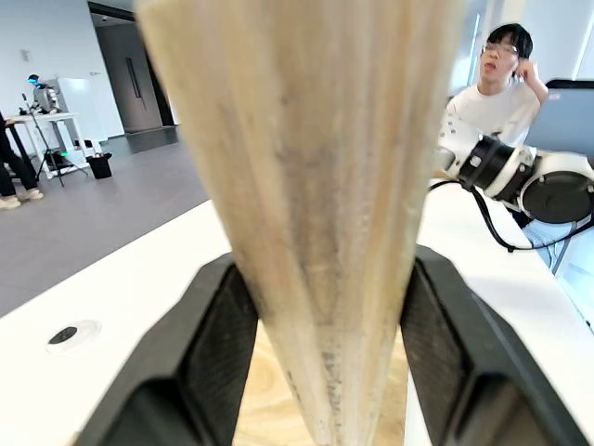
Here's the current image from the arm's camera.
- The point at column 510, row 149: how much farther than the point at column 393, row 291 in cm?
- 23.9 centimetres more distance.
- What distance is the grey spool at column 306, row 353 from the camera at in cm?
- I can't find the grey spool in this picture.
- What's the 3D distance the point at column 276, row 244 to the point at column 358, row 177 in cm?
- Best guess: 2.3 centimetres.
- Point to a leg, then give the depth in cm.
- column 306, row 232, 5.8 centimetres
